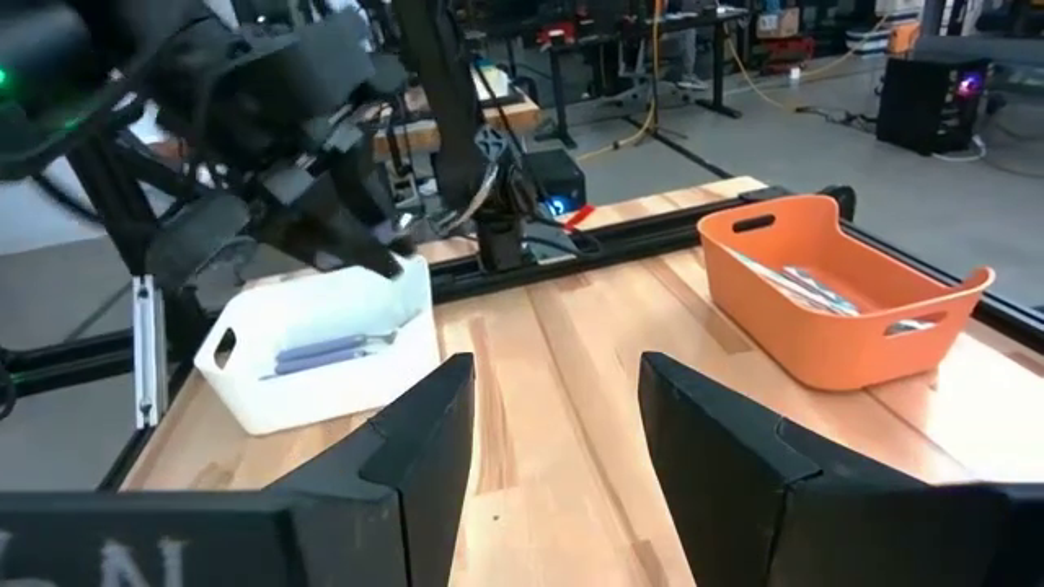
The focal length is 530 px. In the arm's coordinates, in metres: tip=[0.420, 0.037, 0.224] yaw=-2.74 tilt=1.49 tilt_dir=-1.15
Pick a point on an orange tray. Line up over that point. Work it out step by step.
Orange tray: pixel (839, 351)
Spot straight below the gripper: below the image
Gap right in the image ≈ 0.188 m
Gap up in the image ≈ 0.228 m
Image right, in the arm's axes = (cos(yaw), sin(yaw)) = (cos(-2.74), sin(-2.74)) = (-0.920, -0.391)
Image up, in the arm's axes = (-sin(yaw), cos(yaw)) = (0.391, -0.920)
Move = gap right × image right + gap up × image up = 0.188 × (-0.920, -0.391) + 0.228 × (0.391, -0.920) = (-0.084, -0.283) m
Target = tip + move = (0.420, 0.037) + (-0.084, -0.283) = (0.336, -0.246) m
Length of the move = √((-0.084)² + (-0.283)²) = 0.295 m
Lined up before moving (within 0.02 m)? 0.295 ≥ 0.02, so no
